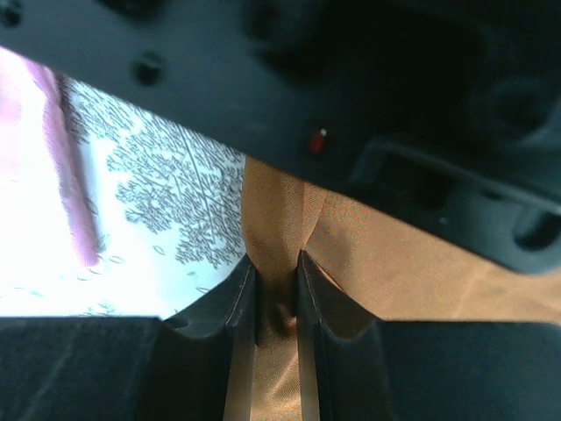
[request] Measure the sideways offset of the cloth @ column 401, row 274 from the jaws.
[reply] 5.9 centimetres right
[request] How much distance separates the camera from the cloth @ column 401, row 274?
[reply] 16.3 centimetres
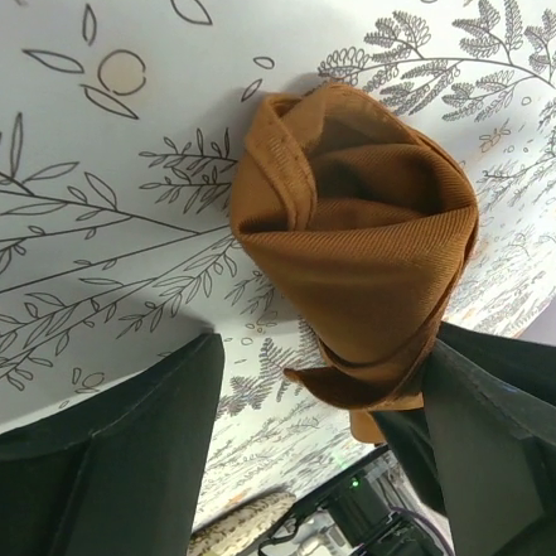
[request] Measure the sideways offset of the rust-orange satin napkin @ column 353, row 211 from the jaws.
[reply] 0.8 centimetres right
[request] How much distance separates the camera from the rust-orange satin napkin?
[reply] 11.0 centimetres
